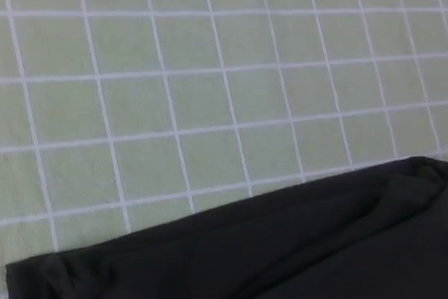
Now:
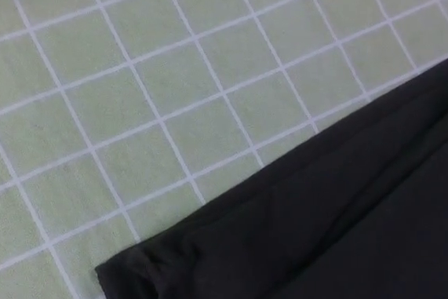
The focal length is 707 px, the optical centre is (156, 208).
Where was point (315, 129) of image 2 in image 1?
[250, 192]
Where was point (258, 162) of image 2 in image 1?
[190, 207]
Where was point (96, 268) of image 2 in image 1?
[7, 265]
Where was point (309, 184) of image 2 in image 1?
[232, 243]
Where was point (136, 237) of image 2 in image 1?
[55, 245]
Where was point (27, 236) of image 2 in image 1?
out of view
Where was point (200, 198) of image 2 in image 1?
[127, 225]
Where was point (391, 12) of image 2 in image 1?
[344, 107]
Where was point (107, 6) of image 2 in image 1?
[90, 16]
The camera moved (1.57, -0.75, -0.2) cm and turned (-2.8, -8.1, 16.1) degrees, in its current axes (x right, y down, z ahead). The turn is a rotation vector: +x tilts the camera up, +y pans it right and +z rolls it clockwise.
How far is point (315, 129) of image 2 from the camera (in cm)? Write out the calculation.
Match in image 1: (250, 192)
Lens distortion: small
Without the rotation = (250, 192) rotated by (2.8, 8.1, -16.1) degrees = (340, 116)
Parallax in x = 340 − 315 = 25 px
Pixels from centre = 340 − 156 = 184 px
Depth = (focal length × move right − pixels from centre × move ahead) / parallax = (707 × 1.57 − 184 × (-0.2)) / 25 = (1109.99 − (-36.8)) / 25 = 1146.79 / 25 = 45.9 cm
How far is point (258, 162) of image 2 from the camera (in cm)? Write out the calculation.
Match in image 1: (190, 207)
Lens distortion: small
Without the rotation = (190, 207) rotated by (2.8, 8.1, -16.1) degrees = (284, 149)
Parallax in x = 284 − 258 = 26 px
Pixels from centre = 284 − 156 = 128 px
Depth = (focal length × move right − pixels from centre × move ahead) / parallax = (707 × 1.57 − 128 × (-0.2)) / 26 = (1109.99 − (-25.6)) / 26 = 1135.59 / 26 = 43.7 cm
